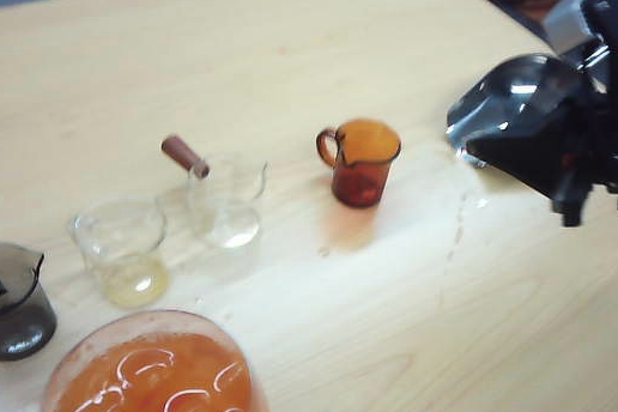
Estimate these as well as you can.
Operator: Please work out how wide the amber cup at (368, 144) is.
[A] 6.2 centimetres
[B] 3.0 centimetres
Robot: A
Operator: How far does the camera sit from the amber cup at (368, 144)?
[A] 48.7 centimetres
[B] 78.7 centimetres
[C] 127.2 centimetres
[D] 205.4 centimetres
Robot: A
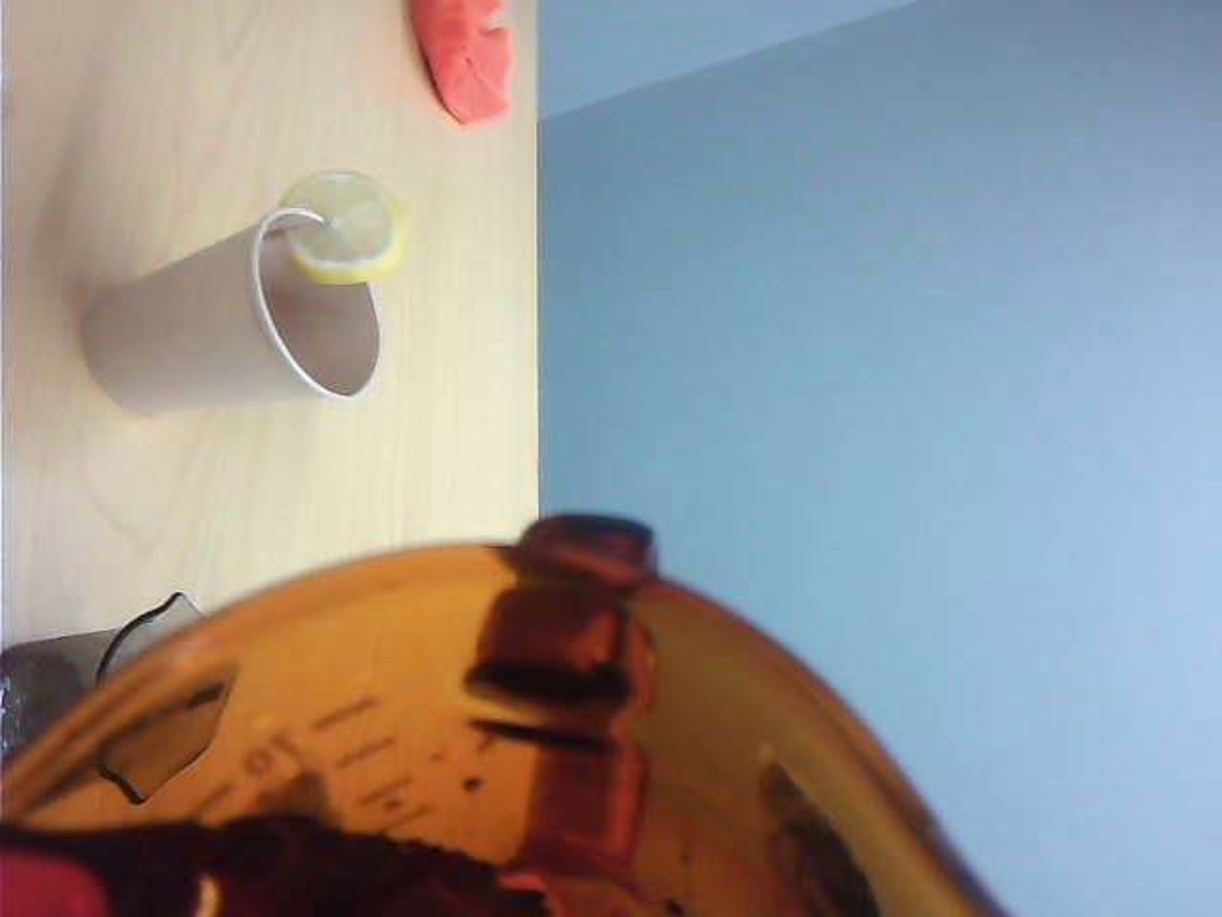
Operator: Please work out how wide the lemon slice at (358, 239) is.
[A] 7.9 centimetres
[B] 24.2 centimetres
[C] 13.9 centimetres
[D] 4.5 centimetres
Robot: D
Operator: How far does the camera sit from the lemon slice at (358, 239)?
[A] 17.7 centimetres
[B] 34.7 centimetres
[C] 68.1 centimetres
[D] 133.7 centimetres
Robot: B
